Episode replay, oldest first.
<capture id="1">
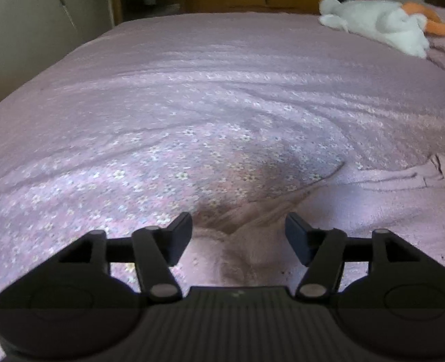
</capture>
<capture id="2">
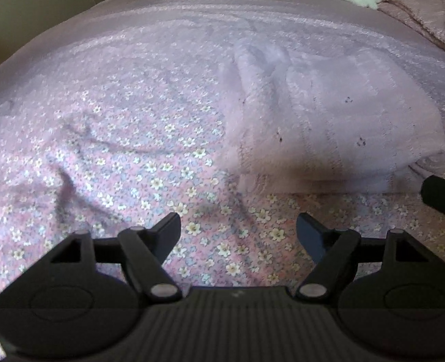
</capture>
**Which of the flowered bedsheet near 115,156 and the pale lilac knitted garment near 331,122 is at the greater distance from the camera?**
The flowered bedsheet.

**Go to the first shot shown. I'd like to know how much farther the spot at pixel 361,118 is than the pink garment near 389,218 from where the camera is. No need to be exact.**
Approximately 5 inches.

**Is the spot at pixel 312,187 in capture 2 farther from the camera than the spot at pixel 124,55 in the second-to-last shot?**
No.

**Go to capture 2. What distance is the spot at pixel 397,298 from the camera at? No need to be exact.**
Approximately 2 inches.

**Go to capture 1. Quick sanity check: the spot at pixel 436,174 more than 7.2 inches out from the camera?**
Yes.

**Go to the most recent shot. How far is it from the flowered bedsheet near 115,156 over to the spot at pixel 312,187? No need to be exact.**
Approximately 7 inches.

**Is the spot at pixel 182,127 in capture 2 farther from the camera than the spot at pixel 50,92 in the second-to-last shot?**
No.

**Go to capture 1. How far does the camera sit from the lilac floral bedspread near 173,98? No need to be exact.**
Approximately 15 inches.

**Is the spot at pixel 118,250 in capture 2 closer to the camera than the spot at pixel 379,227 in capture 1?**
Yes.

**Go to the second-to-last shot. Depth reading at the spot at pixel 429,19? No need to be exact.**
Approximately 23 inches.

